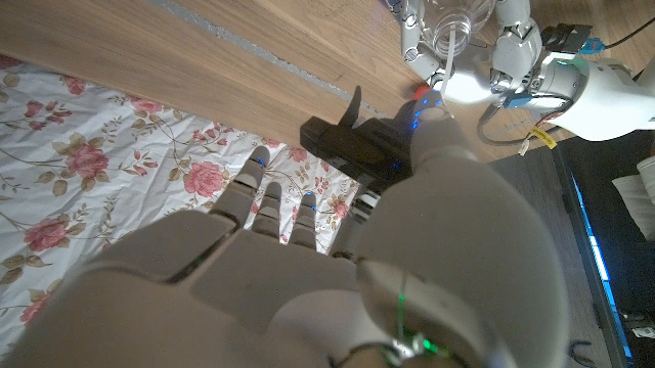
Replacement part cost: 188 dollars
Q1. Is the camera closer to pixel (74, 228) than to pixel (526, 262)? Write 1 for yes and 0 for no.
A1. 0

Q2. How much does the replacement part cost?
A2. 188 dollars

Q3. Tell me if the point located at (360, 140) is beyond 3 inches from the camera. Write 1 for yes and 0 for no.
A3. 1

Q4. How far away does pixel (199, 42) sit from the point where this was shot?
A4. 14.2 inches

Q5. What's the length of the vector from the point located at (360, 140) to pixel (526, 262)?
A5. 3.8 inches

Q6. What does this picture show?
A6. A close view of a pale robot hand gripping a dark object over a wooden surface and a patterned cloth, with another robot hand at the upper right.

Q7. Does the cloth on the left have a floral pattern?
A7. Yes, it does.

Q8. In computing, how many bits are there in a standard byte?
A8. Eight bits

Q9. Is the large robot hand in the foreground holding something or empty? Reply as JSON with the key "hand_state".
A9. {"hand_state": "holding something"}

